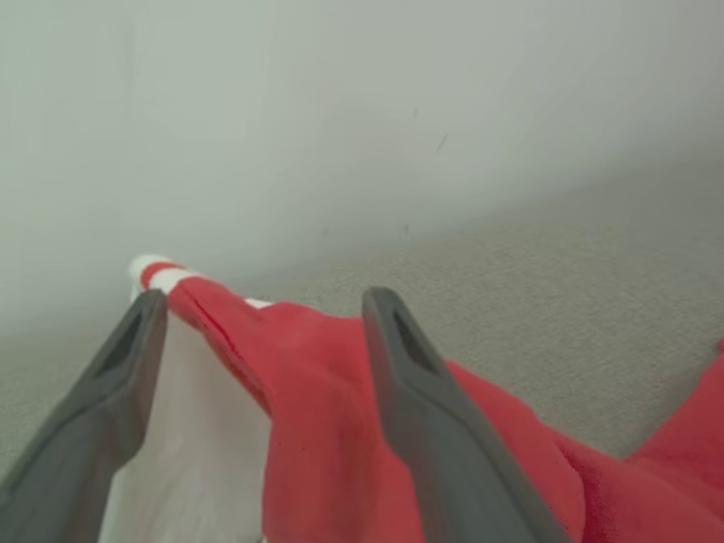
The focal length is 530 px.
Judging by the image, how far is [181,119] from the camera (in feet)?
1.262

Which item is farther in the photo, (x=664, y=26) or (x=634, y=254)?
(x=664, y=26)

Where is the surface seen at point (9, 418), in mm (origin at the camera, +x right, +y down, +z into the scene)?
(-203, 87, 272)

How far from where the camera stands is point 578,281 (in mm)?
399

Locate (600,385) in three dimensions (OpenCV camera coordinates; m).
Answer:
(0.127, 0.062, 0.315)

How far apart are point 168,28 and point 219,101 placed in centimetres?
6.5

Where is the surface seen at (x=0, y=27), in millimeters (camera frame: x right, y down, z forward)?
(-235, -161, 297)

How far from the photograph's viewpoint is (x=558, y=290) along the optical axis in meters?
0.389

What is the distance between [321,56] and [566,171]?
0.311 meters

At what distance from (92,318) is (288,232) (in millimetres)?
200

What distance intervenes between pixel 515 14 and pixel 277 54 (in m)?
0.207

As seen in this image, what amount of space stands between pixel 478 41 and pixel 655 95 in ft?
0.770

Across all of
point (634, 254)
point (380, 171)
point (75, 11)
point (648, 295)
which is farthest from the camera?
point (380, 171)

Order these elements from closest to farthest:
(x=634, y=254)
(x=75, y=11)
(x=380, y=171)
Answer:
(x=75, y=11)
(x=634, y=254)
(x=380, y=171)

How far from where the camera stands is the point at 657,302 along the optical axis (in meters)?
0.379

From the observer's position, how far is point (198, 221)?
44.2 centimetres

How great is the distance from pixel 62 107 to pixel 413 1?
27.9 cm

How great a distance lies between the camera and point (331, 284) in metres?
0.379

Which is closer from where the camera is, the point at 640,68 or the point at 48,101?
the point at 48,101

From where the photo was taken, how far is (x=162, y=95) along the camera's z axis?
368mm

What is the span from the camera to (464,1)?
431 millimetres

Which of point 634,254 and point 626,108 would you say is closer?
point 634,254

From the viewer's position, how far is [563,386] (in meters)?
0.312
